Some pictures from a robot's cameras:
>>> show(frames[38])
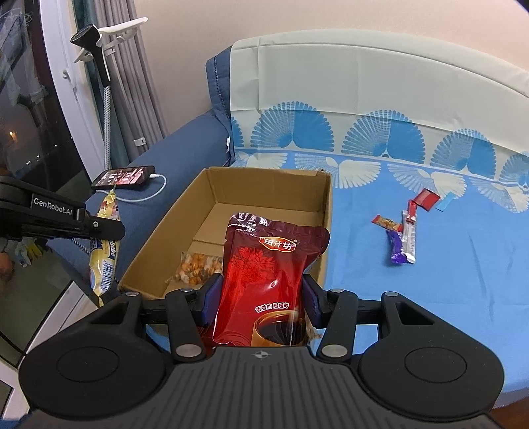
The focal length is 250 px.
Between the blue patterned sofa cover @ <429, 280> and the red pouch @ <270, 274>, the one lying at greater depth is the blue patterned sofa cover.
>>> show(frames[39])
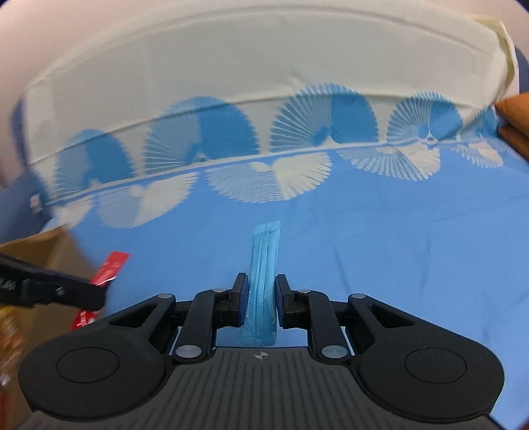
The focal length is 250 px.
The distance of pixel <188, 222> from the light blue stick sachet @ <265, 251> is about twelve inches.
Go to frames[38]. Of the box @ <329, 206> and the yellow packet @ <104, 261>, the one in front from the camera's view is the yellow packet.
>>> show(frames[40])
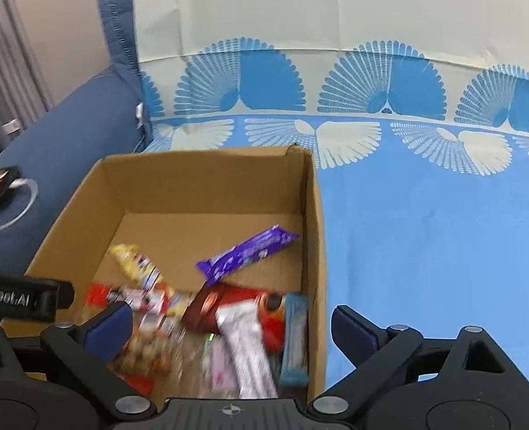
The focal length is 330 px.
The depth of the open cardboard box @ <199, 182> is seventeen inches.
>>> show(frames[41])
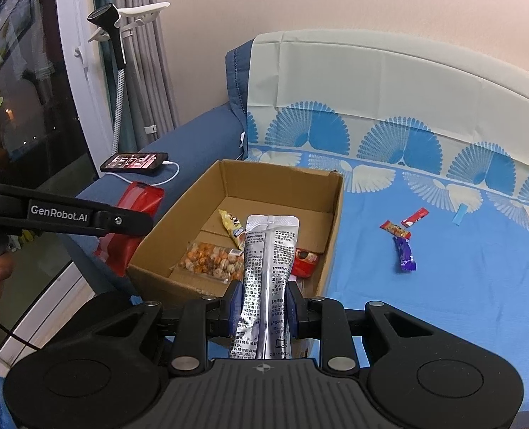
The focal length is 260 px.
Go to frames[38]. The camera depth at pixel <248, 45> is twenty-five inches.
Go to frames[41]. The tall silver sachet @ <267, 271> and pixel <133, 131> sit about forty inches from each other.
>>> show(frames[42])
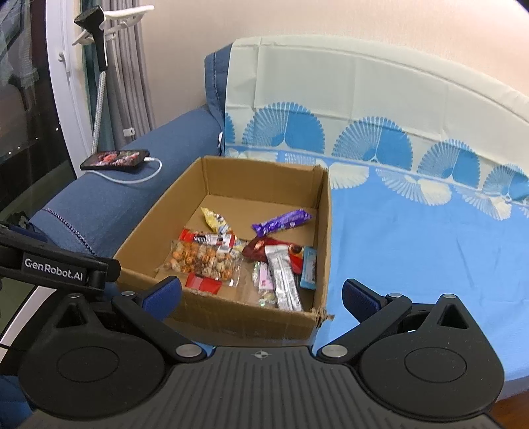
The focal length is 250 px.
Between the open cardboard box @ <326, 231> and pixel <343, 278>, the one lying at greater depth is pixel <343, 278>.
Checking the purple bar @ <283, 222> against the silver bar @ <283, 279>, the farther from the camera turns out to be the purple bar.
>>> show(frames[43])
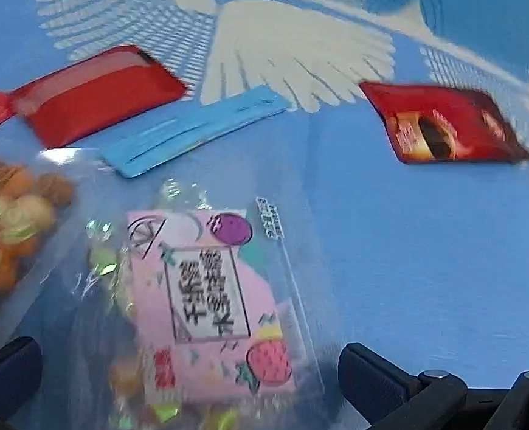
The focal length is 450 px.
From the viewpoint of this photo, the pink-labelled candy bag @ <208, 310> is five inches away.
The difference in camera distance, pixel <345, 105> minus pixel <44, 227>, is three inches.
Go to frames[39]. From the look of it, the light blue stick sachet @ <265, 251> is six inches from the camera.
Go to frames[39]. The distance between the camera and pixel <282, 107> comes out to twenty inches.
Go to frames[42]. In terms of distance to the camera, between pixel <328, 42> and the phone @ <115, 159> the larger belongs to pixel <328, 42>.
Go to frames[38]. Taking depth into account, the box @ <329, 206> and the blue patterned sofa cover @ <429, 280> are ten inches apart.
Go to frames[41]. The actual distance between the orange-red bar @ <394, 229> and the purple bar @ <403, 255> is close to four inches.
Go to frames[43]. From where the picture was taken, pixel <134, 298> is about five inches away.
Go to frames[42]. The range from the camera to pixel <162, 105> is forty inches.
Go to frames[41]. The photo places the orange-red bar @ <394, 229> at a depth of twenty-one inches.
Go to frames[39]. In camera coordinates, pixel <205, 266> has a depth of fourteen inches.
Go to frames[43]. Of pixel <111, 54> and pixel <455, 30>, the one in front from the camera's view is pixel <111, 54>.
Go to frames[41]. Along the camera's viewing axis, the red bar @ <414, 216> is twenty-three inches out.
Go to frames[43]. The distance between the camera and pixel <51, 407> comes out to four inches.
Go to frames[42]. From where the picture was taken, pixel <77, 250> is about twelve inches away.
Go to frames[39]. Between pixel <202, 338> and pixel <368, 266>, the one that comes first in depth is pixel <202, 338>.
